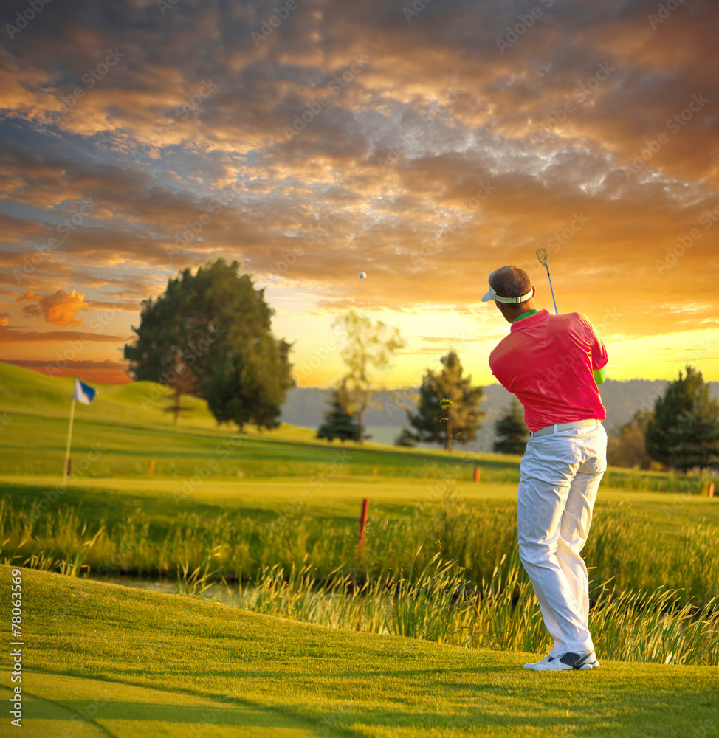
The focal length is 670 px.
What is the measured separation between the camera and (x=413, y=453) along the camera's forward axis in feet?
149

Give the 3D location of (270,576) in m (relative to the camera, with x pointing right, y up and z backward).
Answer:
(-1.08, -2.52, -8.18)

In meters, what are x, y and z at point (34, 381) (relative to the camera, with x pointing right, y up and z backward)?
(-30.02, -1.12, -62.28)

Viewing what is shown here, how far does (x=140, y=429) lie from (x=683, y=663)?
4314 centimetres

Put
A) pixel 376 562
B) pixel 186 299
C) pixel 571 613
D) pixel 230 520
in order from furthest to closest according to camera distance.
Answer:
pixel 186 299 > pixel 230 520 > pixel 376 562 > pixel 571 613

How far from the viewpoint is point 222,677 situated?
4.11m

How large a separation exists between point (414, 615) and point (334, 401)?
4221cm

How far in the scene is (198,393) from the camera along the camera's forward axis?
186 ft

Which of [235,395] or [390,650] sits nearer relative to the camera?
[390,650]

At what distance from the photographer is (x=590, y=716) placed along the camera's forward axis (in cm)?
340

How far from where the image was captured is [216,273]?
203 feet

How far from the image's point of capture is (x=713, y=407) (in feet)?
148

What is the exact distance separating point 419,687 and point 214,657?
1.48 m

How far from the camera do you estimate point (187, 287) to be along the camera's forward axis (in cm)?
6200

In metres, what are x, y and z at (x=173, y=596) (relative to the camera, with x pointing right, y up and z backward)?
(-1.83, -2.24, -6.64)

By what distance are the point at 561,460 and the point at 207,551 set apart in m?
8.98

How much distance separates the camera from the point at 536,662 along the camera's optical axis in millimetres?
4480

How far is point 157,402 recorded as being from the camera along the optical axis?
66000 millimetres

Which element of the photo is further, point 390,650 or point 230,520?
point 230,520

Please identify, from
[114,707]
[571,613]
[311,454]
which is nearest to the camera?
[114,707]

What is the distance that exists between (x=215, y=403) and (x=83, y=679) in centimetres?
4859

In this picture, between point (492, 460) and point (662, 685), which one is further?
point (492, 460)

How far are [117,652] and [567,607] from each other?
9.82ft
